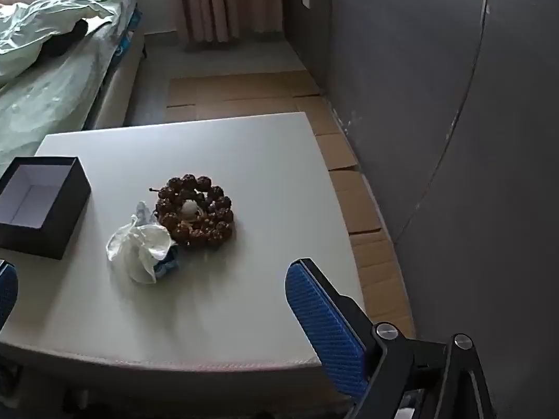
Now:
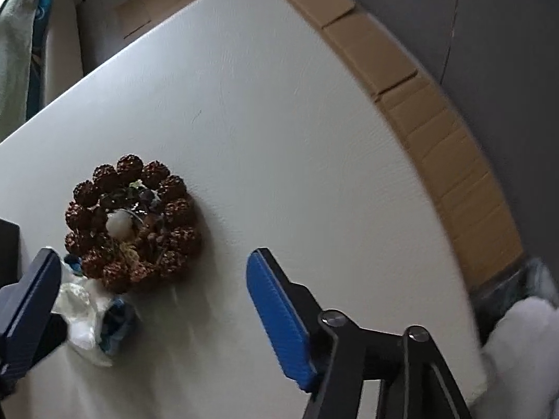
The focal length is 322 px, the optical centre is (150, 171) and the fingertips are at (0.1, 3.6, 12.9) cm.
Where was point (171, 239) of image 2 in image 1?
[218, 225]
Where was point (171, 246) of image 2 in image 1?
[217, 228]
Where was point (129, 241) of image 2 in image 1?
[189, 219]
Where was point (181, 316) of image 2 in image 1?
[206, 268]
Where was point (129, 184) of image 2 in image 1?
[200, 191]
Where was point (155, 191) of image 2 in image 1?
[213, 200]
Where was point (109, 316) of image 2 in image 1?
[170, 250]
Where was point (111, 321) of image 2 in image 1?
[170, 253]
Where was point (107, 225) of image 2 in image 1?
[184, 204]
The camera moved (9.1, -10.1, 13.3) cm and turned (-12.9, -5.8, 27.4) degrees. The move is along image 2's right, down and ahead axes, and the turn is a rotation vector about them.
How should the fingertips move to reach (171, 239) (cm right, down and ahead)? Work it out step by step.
Same point in image 1: (218, 225)
Lens distortion: small
Corrected for the turn = (218, 225) rotated by (12.9, 5.8, -27.4) degrees = (252, 109)
Shift in y = 109 - 239 = -130 px
Pixels from centre = 109 - 171 = -62 px
Depth = (focal length × move down - pixels from centre × move ahead) / shift = (322 × (-10.1) - (-62) × 13.3) / (-130) = (-3252.2 - (-824.6)) / (-130) = -2427.6 / (-130) = 18.7 cm
Right of the camera = (x - centre x) × depth / focal length = (171 - 150) × 18.7 / 322 = 1.2 cm
Down from the camera = (y - centre y) × depth / focal length = (239 - 171) × 18.7 / 322 = 3.9 cm
Offset = (right, down, depth) - fingertips = (1.2, 3.9, 18.7) - (0.1, 3.6, 12.9) = (1.1, 0.3, 5.8) cm
Between the fingers? no
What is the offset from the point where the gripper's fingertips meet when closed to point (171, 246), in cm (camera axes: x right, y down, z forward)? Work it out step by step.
Same point in image 1: (217, 228)
Lens distortion: small
Corrected for the turn = (217, 228) rotated by (12.9, 5.8, -27.4) degrees = (253, 112)
Shift in y = 112 - 246 = -134 px
Pixels from centre = 112 - 171 = -59 px
Depth = (focal length × move down - pixels from centre × move ahead) / shift = (322 × (-10.1) - (-59) × 13.3) / (-134) = (-3252.2 - (-784.7)) / (-134) = -2467.5 / (-134) = 18.4 cm
Right of the camera = (x - centre x) × depth / focal length = (171 - 150) × 18.4 / 322 = 1.2 cm
Down from the camera = (y - centre y) × depth / focal length = (246 - 171) × 18.4 / 322 = 4.3 cm
Offset = (right, down, depth) - fingertips = (1.2, 4.3, 18.4) - (0.1, 3.6, 12.9) = (1.1, 0.7, 5.5) cm
Between the fingers? no
